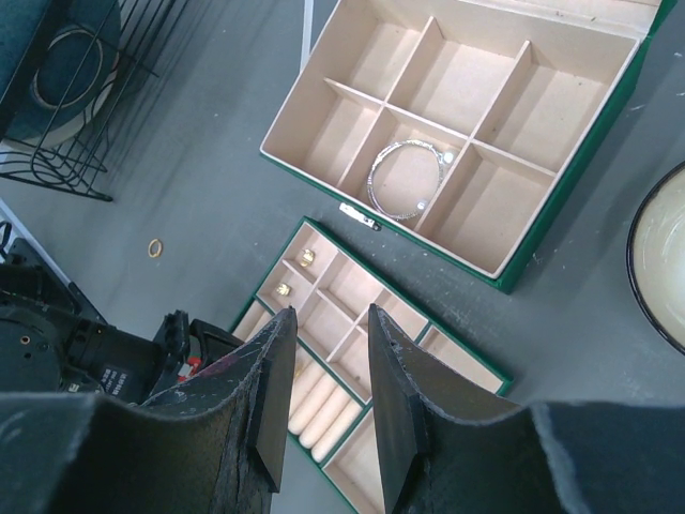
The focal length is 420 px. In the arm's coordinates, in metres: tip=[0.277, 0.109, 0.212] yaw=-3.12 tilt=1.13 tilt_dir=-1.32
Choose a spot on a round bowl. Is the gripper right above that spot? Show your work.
Round bowl: at (657, 230)
Where the gripper would land: (441, 333)
Gap right in the picture: about 0.132 m
Gap up in the picture: about 0.054 m
Picture right, in the arm's axes = (cos(yaw), sin(yaw)) = (cos(-3.12), sin(-3.12)) = (-1.000, -0.022)
Picture up, in the arm's axes = (-sin(yaw), cos(yaw)) = (0.022, -1.000)
Move = gap right * picture right + gap up * picture up = 0.132 * (-1.000, -0.022) + 0.054 * (0.022, -1.000) = (-0.131, -0.057) m
New position = tip + move = (0.277, 0.109) + (-0.131, -0.057) = (0.146, 0.052) m
Length of the move = sqrt((-0.131)^2 + (-0.057)^2) = 0.143 m
Lined up (within 0.02 m)? 0.143 >= 0.02, so no
